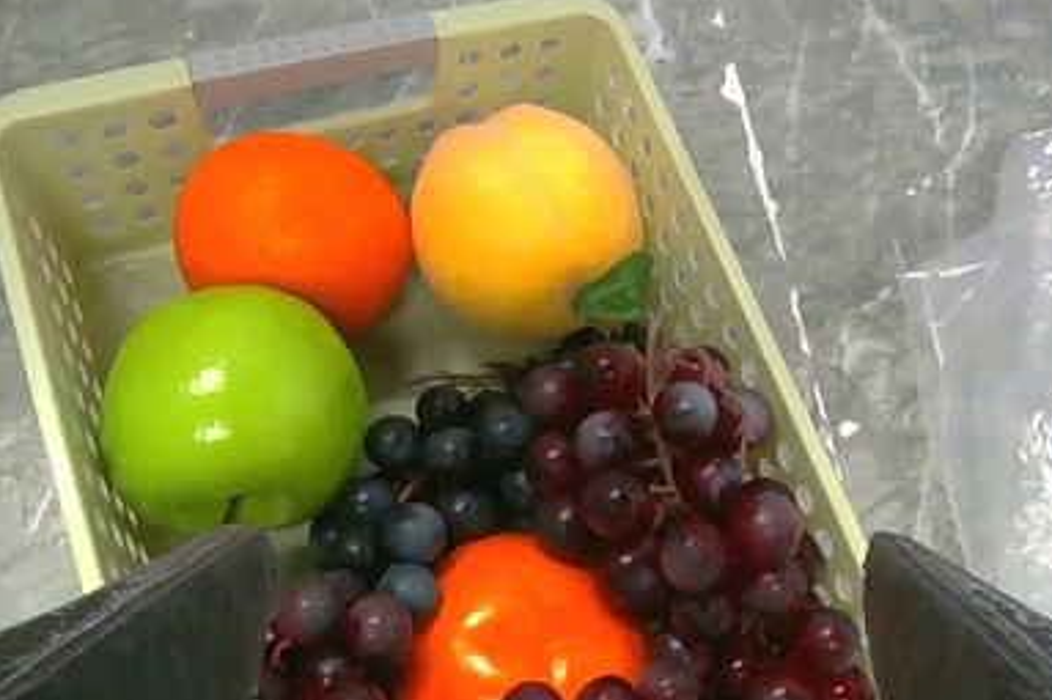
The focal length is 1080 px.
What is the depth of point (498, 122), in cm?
36.2
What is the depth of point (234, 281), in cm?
33.5
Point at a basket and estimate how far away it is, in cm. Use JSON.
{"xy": [81, 160], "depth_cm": 33.9}
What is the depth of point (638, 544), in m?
0.315
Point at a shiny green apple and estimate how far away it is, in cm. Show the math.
Pixel: (234, 393)
Opposite edges: (103, 410), (366, 410)
Size in the image = 366 - 103 = 263 px
Physical size ≈ 7.6 cm
Distance from the camera = focal length * physical size / size in the image = 1080 * 7.6 / 263 = 31.2 cm
